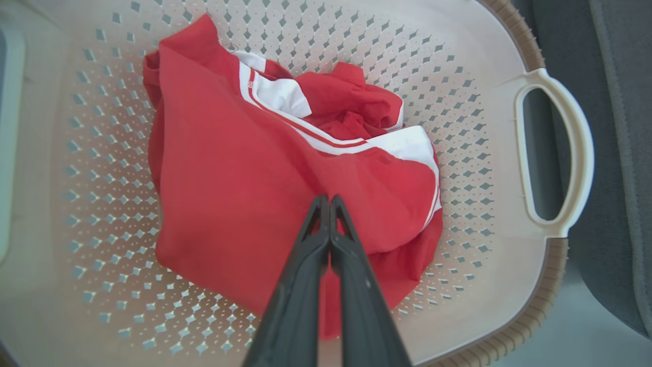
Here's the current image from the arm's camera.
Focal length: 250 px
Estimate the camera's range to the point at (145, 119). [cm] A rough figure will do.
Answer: About 18 cm
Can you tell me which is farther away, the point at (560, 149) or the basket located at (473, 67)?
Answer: The point at (560, 149)
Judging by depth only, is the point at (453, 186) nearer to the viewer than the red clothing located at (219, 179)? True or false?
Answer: False
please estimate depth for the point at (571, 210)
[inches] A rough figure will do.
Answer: About 6 in
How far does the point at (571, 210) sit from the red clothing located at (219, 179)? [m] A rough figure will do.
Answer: About 0.21 m
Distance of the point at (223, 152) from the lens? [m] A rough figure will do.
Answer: About 0.15 m
